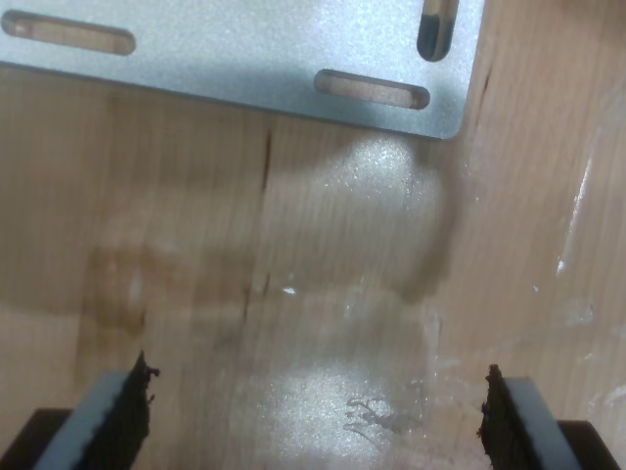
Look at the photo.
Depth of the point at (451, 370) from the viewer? Close to 17.7 cm.
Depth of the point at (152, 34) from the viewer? Close to 14.8 cm.
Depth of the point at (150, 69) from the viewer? Close to 14.9 cm.
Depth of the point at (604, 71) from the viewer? Close to 16.9 cm.
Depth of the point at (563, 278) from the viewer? Close to 17.7 cm.
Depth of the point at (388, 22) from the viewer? Close to 15.4 cm.
